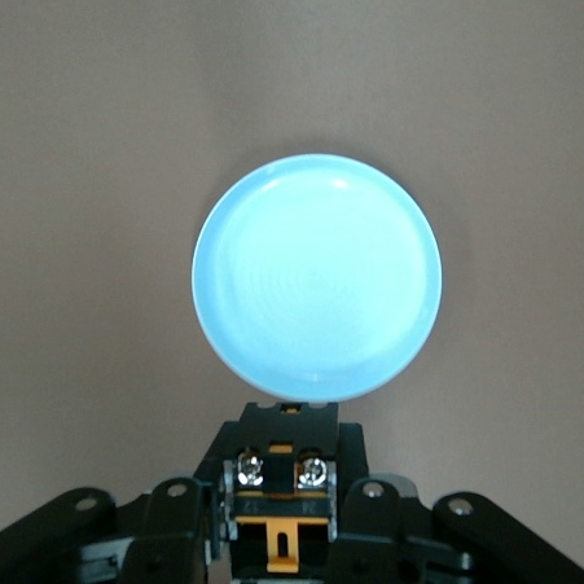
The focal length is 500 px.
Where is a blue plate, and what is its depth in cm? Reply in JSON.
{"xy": [319, 260], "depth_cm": 38.6}
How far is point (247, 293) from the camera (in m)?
0.389
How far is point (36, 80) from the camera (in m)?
0.369
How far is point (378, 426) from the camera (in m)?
0.414
